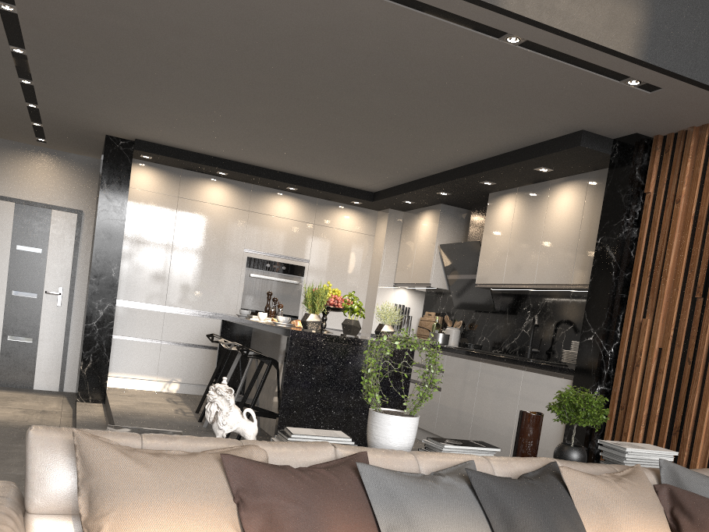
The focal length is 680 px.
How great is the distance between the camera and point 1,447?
4822 mm

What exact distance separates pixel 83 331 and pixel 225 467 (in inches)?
210

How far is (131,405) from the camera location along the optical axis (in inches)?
236

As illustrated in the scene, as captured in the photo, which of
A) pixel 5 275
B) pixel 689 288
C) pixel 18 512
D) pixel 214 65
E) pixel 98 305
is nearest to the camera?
pixel 18 512

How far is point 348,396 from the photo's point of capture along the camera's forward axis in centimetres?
447

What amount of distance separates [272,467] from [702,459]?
268cm

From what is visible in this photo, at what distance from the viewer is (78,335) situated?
7781mm

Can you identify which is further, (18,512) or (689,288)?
(689,288)

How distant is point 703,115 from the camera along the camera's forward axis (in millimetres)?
3909

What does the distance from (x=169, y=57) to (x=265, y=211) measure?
10.8 ft

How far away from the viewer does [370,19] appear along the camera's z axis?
11.1 ft

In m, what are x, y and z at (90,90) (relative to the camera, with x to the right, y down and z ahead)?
(-1.91, -1.25, 5.25)

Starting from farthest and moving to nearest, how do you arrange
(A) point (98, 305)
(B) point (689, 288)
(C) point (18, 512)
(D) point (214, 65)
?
(A) point (98, 305) > (D) point (214, 65) > (B) point (689, 288) > (C) point (18, 512)

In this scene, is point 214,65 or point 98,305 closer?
point 214,65

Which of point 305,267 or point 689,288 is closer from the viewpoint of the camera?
point 689,288

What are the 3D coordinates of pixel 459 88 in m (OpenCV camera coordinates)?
(0.59, -0.99, 4.08)

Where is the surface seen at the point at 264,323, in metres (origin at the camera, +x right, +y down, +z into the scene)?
(-0.66, 0.42, 5.03)

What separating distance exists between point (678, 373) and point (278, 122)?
3301 millimetres

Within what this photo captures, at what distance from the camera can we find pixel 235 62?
166 inches

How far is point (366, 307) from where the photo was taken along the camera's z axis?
25.9 feet

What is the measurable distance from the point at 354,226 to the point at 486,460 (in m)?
5.51

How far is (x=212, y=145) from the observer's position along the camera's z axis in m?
6.44

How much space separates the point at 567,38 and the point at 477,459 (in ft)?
6.38
